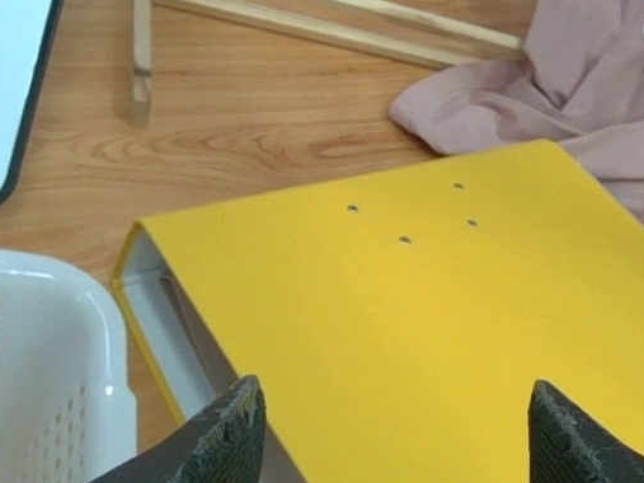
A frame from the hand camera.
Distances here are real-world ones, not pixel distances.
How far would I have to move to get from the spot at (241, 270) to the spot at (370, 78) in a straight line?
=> 32.8 cm
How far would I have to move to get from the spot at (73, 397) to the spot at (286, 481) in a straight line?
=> 13.0 cm
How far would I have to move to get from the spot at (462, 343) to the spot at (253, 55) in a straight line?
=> 33.7 cm
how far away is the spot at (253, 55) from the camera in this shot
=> 66.2 cm
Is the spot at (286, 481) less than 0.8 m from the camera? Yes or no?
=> Yes
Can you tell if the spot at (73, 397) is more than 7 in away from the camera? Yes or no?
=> Yes
